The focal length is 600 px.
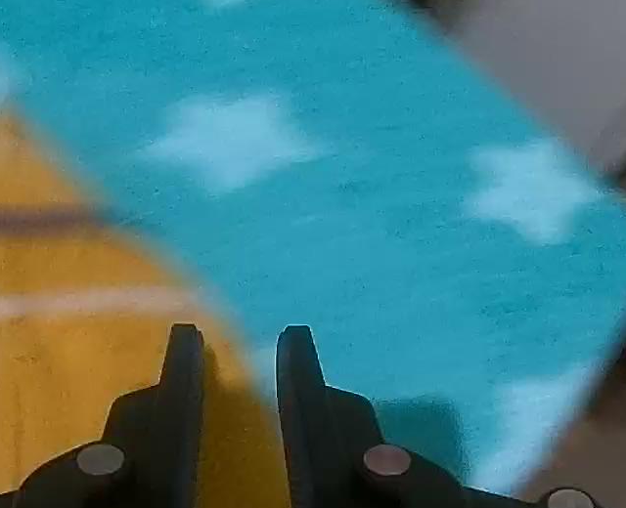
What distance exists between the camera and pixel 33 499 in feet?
0.22

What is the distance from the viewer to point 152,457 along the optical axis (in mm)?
83

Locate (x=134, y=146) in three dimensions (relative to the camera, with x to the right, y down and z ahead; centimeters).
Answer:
(-5.5, -3.3, 18.0)

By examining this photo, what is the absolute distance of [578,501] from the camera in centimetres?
7.1

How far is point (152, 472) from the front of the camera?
0.263 ft

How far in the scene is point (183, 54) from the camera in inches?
7.87

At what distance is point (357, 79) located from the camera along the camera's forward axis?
207 mm

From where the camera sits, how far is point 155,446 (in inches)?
3.35

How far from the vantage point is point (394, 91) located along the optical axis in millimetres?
208

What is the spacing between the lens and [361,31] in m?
0.22
